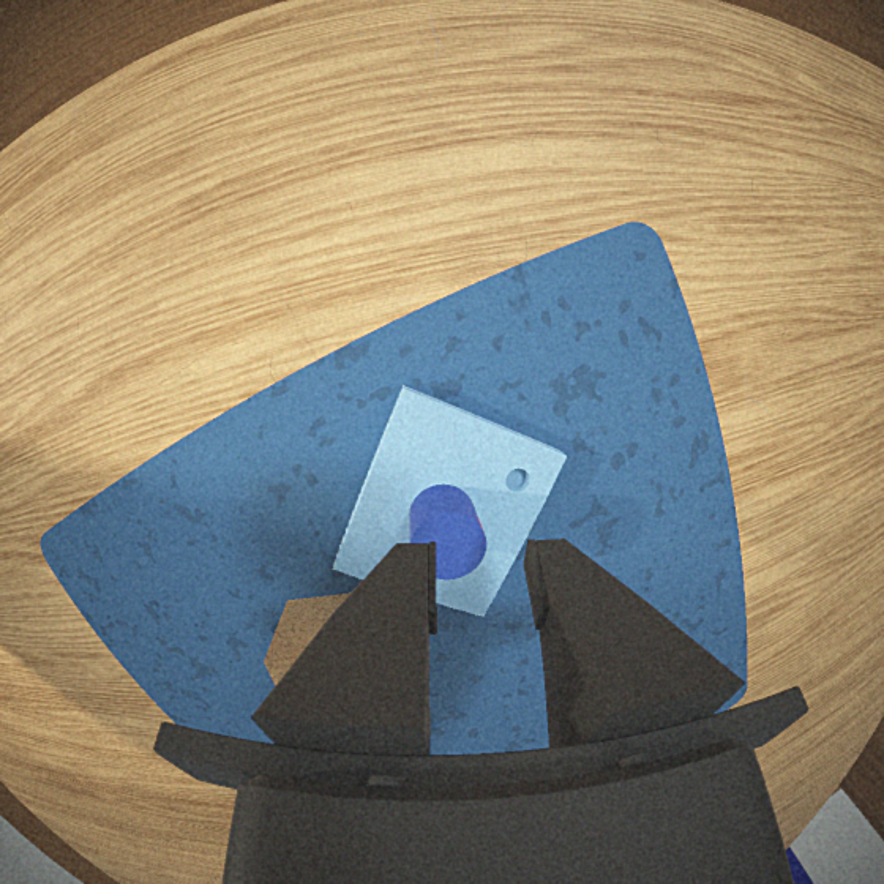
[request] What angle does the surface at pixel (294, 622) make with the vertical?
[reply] 0 degrees
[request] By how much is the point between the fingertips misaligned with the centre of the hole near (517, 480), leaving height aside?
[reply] 2.2 centimetres
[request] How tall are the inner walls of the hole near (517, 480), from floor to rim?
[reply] 0.6 centimetres
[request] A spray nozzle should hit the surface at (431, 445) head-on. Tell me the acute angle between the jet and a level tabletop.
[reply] 90 degrees
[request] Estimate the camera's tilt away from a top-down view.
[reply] 15 degrees
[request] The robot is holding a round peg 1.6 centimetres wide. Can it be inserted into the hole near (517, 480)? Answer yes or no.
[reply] No
